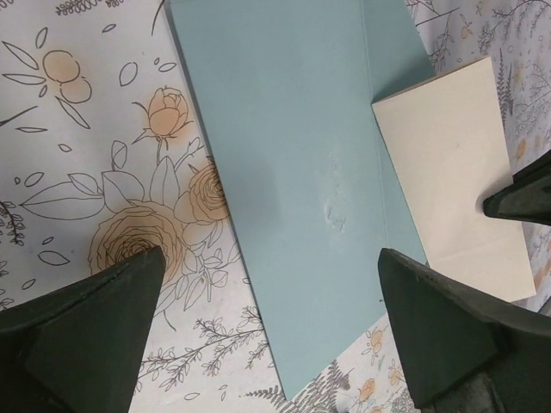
The estimated depth of the surface at (543,81) from the camera is 379 millimetres.
From the camera's viewpoint, the closer of the surface at (104,231) and the surface at (306,163) is the surface at (104,231).
Seen from the camera, the surface at (310,191) lies at a depth of 202 millimetres.
The z-distance from the camera to the surface at (524,64) is 340 millimetres.
Of the pair the surface at (161,360) and the surface at (25,154), the one farther out is the surface at (161,360).
The vector from the surface at (25,154) to the surface at (310,191) has a length of 130 millimetres.
